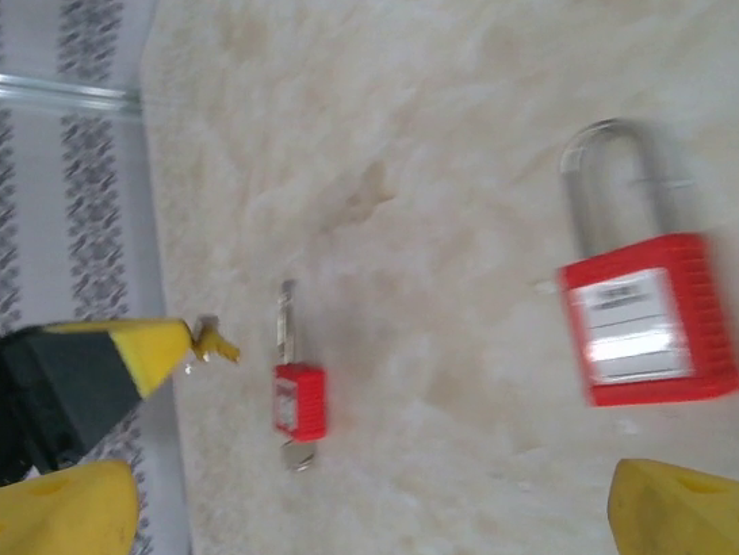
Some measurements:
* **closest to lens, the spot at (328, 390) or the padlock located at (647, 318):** the padlock located at (647, 318)
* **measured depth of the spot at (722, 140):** 0.148 m
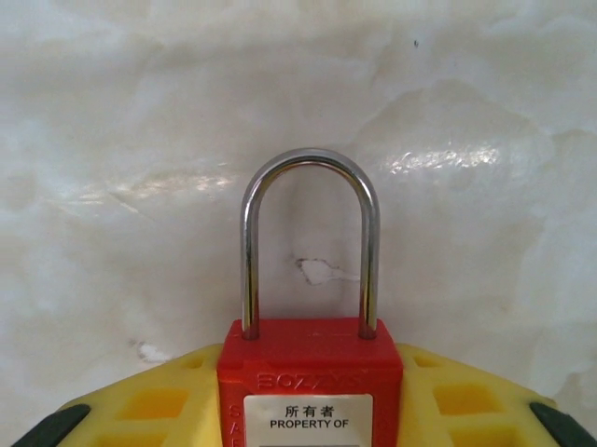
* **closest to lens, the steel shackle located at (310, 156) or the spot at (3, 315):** the steel shackle located at (310, 156)
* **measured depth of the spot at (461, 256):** 0.093 m
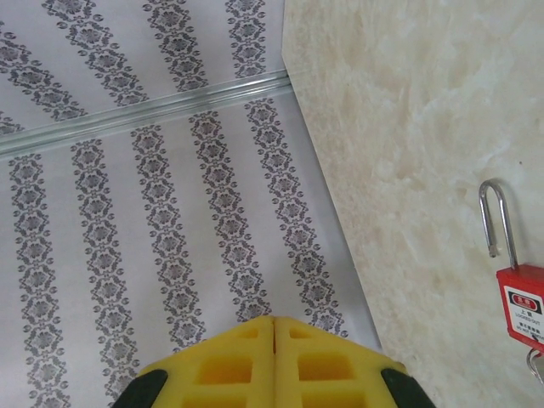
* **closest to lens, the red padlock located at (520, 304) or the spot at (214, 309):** the red padlock located at (520, 304)
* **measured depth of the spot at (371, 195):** 0.442 m
